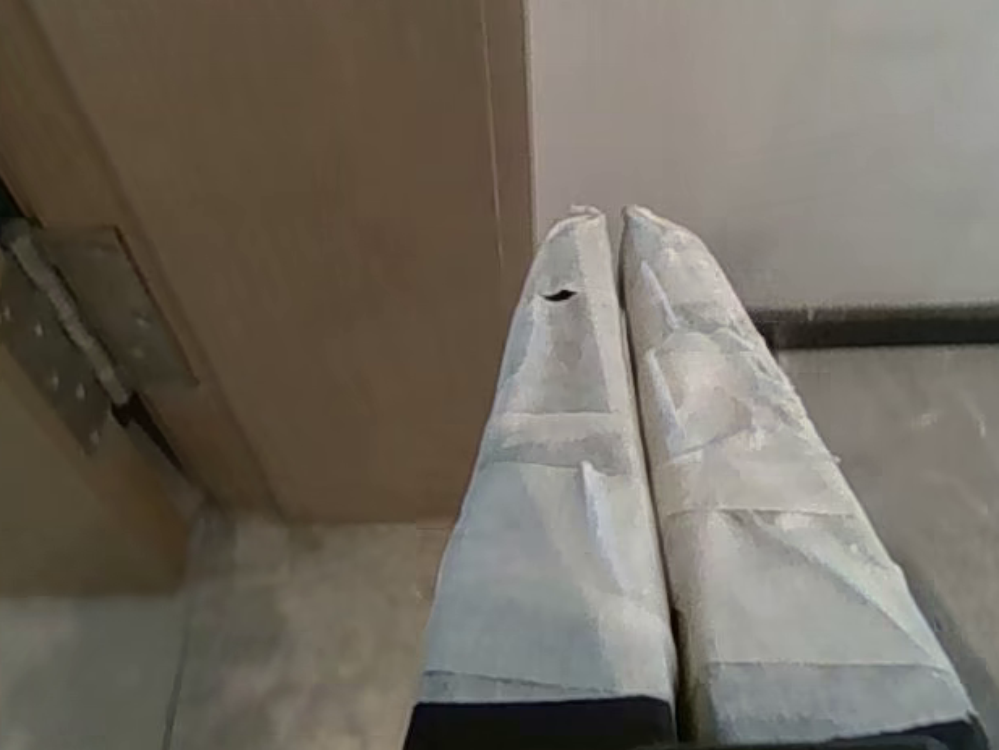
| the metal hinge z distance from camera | 23.1in |
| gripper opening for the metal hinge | 2.9in |
